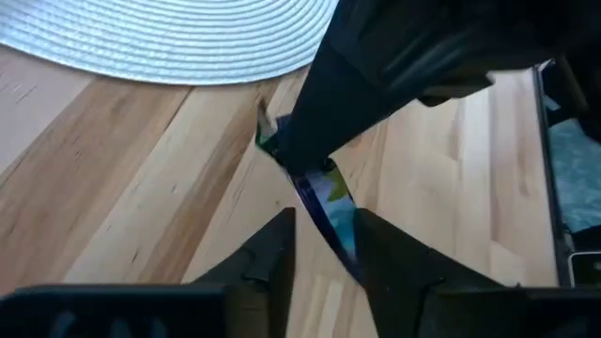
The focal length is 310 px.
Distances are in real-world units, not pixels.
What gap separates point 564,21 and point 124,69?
186 millimetres

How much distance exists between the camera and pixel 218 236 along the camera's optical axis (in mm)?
161

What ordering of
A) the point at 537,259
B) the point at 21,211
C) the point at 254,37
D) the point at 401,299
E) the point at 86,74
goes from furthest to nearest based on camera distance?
the point at 537,259
the point at 254,37
the point at 86,74
the point at 21,211
the point at 401,299

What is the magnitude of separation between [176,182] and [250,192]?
0.041 m

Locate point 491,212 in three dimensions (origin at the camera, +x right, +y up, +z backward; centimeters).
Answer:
(17.2, -3.7, -27.5)

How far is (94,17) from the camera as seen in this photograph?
16.8 cm

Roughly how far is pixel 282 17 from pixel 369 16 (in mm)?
177

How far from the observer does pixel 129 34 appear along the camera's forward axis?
0.174m

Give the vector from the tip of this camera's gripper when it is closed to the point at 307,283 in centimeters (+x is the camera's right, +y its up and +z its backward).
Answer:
(-0.7, -4.4, -6.5)

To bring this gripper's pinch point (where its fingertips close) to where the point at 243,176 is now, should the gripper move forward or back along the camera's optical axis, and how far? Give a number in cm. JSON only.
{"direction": "forward", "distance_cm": 6.9}

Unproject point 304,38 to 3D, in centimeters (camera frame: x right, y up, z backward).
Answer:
(0.2, 10.5, -23.9)

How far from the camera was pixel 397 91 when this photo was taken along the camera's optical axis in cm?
8.4

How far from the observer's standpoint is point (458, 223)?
250 millimetres

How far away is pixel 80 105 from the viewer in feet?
0.497

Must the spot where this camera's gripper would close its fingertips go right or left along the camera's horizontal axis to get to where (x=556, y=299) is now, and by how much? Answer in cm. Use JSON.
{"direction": "right", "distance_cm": 2.0}

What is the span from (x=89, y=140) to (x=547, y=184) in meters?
0.426

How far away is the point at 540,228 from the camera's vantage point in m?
0.302

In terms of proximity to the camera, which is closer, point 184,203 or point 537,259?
point 184,203

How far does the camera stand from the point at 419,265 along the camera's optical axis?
67 millimetres

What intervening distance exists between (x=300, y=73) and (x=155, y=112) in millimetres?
108

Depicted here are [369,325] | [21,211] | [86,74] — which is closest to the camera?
[21,211]

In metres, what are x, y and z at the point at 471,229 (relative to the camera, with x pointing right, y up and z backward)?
(0.143, -0.048, -0.255)

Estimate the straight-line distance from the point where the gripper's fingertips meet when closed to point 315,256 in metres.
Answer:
0.079

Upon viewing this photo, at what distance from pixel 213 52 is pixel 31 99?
9.9cm

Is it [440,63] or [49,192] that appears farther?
[49,192]

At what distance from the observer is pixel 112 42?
168 millimetres
